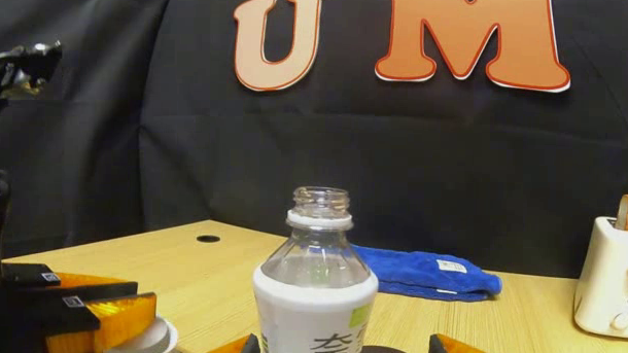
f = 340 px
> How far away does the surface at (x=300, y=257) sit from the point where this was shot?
~13.2 cm
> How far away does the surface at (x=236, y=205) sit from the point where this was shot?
~77.1 cm
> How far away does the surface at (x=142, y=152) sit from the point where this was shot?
~100.3 cm
